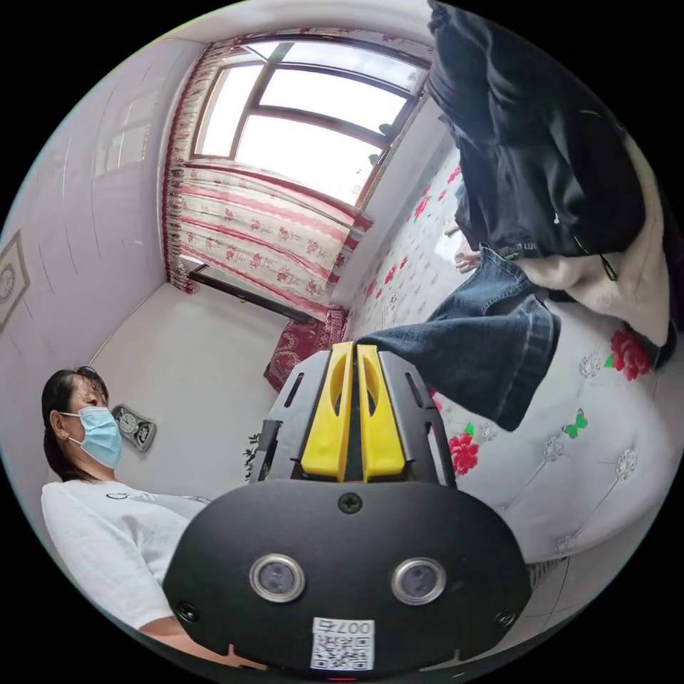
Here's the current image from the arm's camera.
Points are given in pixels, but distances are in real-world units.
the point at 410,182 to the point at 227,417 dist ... 314.7 cm.
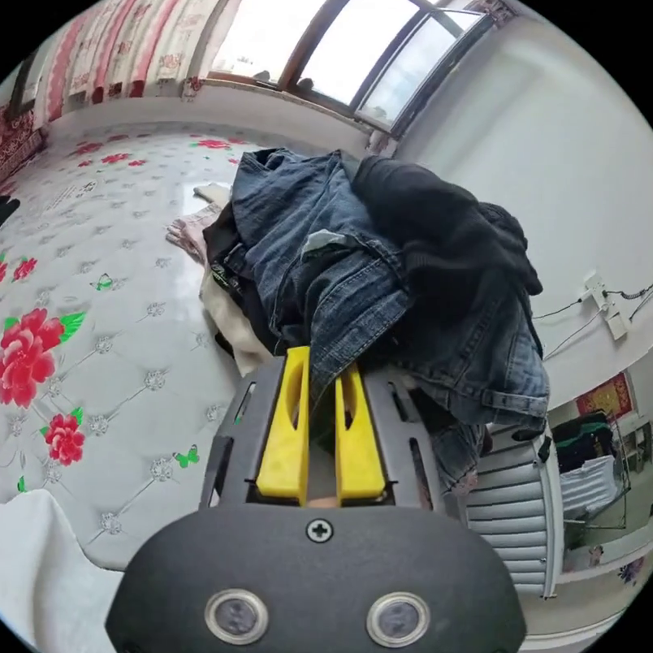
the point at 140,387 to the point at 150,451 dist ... 11.3 cm.
